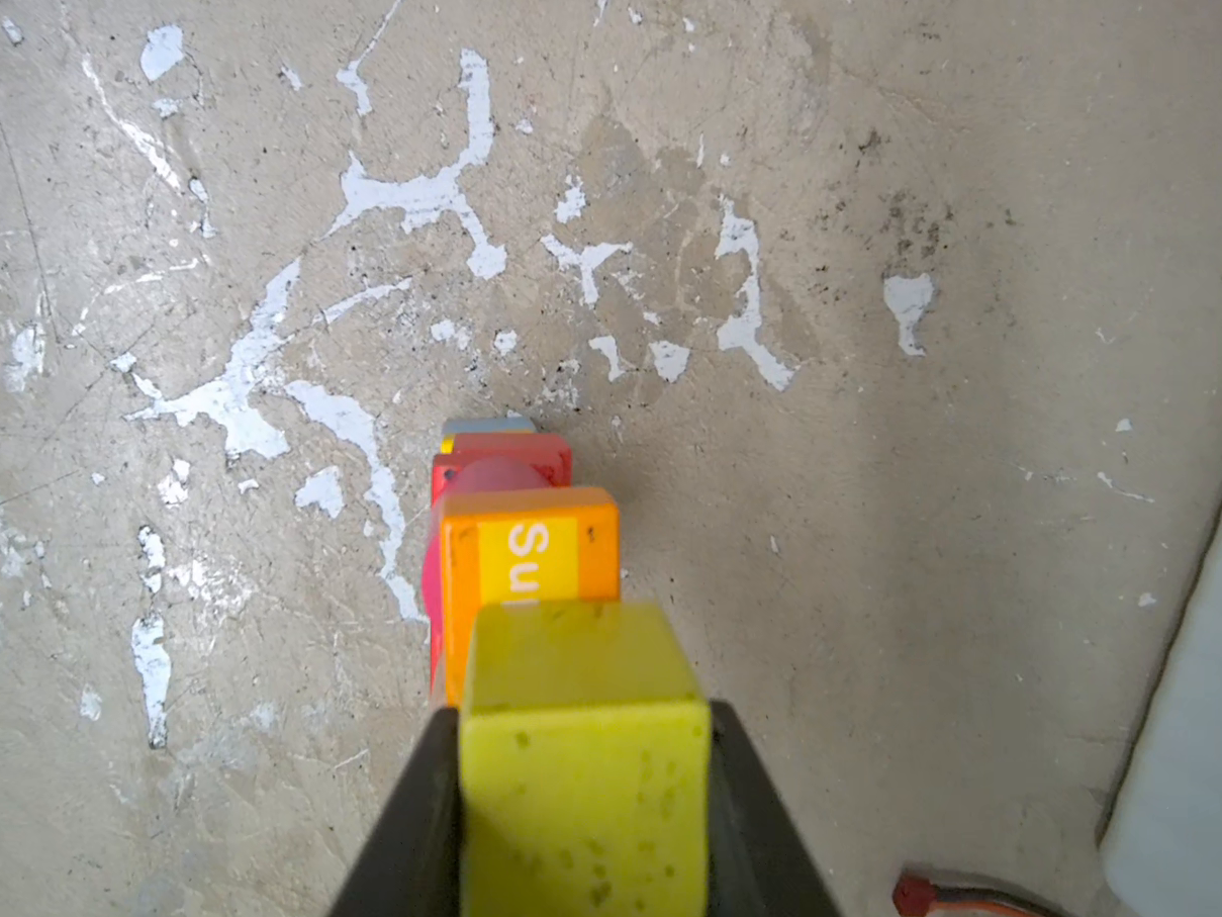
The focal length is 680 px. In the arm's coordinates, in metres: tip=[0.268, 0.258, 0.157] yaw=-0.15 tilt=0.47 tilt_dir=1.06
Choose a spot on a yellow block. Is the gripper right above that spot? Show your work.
Yellow block: at (584, 809)
Going straight down, the gripper lands at: (564, 750)
Gap right in the picture ≈ -0.002 m
Gap up in the picture ≈ 0.005 m (as if seen from straight overhead; perspective puts the point's pixel below the landing spot)
Picture right, in the arm's axes = (cos(yaw), sin(yaw)) = (cos(-0.15), sin(-0.15)) = (0.989, -0.149)
Picture up, in the arm's axes = (-sin(yaw), cos(yaw)) = (0.149, 0.989)
Move = gap right × picture right + gap up × picture up = -0.002 × (0.989, -0.149) + 0.005 × (0.149, 0.989) = (-0.001, 0.005) m
Goal = tip + move = (0.268, 0.258) + (-0.001, 0.005) = (0.267, 0.263) m
Length of the move = √((-0.001)² + 0.005²) = 0.005 m
Lined up (within 0.02 m)? 0.005 < 0.02, so yes
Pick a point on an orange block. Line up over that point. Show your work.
Orange block: at (534, 559)
Going straight down, the gripper lands at: (564, 750)
Gap right in the picture ≈ -0.002 m
Gap up in the picture ≈ 0.021 m
Picture right, in the arm's axes = (cos(yaw), sin(yaw)) = (cos(-0.15), sin(-0.15)) = (0.989, -0.149)
Picture up, in the arm's axes = (-sin(yaw), cos(yaw)) = (0.149, 0.989)
Move = gap right × picture right + gap up × picture up = -0.002 × (0.989, -0.149) + 0.021 × (0.149, 0.989) = (0.001, 0.021) m
Goal = tip + move = (0.268, 0.258) + (0.001, 0.021) = (0.269, 0.279) m
Length of the move = √(0.001² + 0.021²) = 0.021 m
Lined up before moving (within 0.02 m)? 0.021 ≥ 0.02, so no
